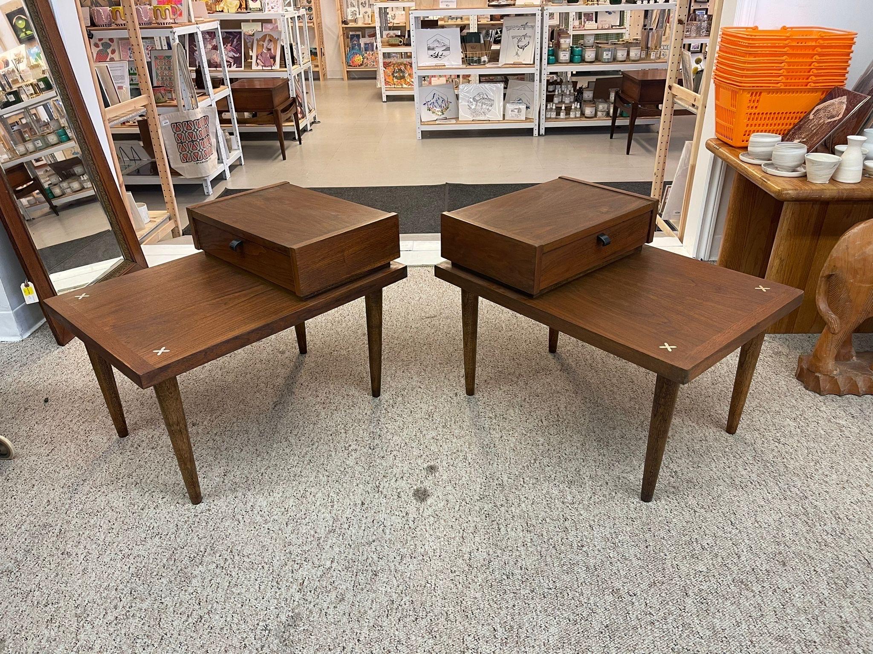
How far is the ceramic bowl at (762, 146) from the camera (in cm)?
234.0
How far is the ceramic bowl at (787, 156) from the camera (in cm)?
220.3
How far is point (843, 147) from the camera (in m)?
2.20
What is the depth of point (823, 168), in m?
2.12
